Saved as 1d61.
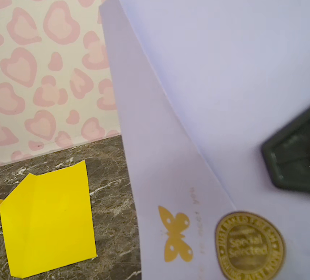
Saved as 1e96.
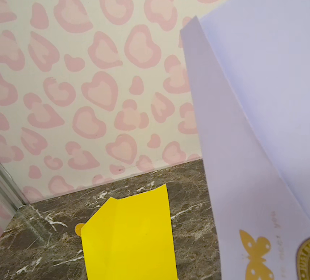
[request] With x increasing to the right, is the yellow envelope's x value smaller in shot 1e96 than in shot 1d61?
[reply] no
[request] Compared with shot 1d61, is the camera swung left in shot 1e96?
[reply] yes
